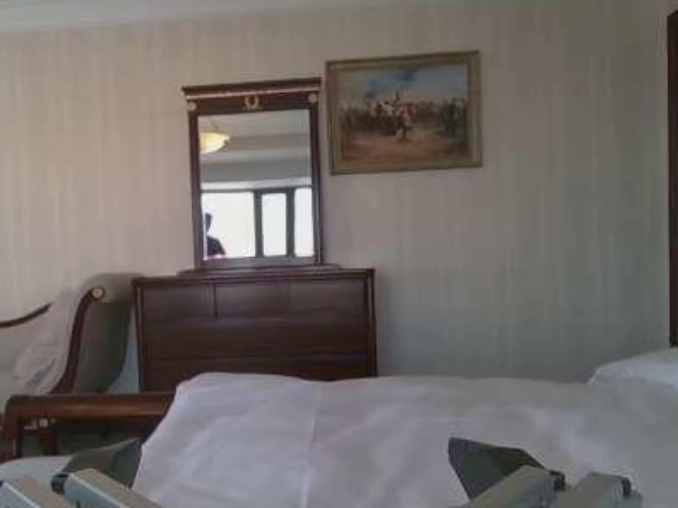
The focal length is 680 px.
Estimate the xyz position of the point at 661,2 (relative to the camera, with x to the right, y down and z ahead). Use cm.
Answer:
(158.7, -124.4, 363.7)

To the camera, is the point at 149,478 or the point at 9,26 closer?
the point at 149,478

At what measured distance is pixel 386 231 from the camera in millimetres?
3588

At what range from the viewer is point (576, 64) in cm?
362.4

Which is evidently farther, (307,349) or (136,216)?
(136,216)

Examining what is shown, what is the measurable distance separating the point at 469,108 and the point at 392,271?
91.6 cm

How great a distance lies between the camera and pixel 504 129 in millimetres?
3612

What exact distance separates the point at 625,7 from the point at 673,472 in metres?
3.290

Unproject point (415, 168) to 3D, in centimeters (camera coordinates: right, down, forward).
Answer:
(38.0, -43.7, 358.9)

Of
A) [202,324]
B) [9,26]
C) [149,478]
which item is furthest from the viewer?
[9,26]

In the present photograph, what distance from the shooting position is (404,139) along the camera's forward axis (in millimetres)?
3588

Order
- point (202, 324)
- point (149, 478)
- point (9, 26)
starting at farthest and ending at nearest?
point (9, 26)
point (202, 324)
point (149, 478)

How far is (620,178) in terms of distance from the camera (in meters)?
3.619

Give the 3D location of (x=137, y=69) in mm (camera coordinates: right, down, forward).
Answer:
(-1075, -985, 3557)

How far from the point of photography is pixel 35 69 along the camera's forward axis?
353.6 cm

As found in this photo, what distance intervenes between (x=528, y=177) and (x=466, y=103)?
49.1 centimetres

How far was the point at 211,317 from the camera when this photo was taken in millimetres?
3090

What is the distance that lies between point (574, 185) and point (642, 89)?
0.576 meters

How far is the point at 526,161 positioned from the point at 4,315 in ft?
9.503

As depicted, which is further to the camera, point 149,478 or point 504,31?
point 504,31

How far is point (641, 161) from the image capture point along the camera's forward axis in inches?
142.63

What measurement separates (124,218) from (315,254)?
1.048 meters

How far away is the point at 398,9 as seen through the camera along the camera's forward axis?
3.605 metres
